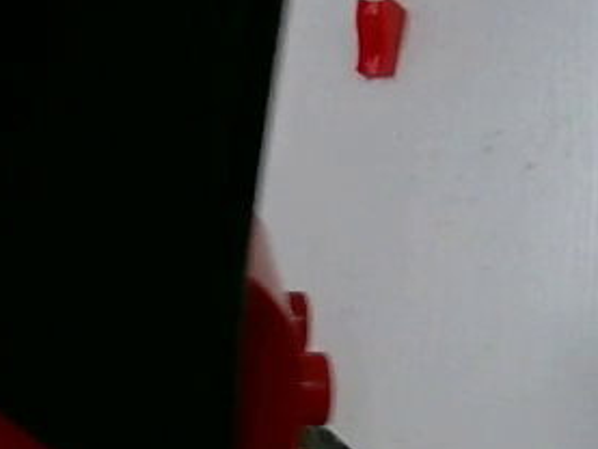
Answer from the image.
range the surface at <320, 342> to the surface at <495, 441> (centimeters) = 9.5
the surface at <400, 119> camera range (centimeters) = 40.7
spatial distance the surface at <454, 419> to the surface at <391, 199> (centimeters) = 10.4
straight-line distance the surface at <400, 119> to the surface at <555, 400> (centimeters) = 14.5
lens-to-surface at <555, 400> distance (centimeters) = 33.7
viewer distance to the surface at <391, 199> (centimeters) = 40.0
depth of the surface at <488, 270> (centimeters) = 36.6
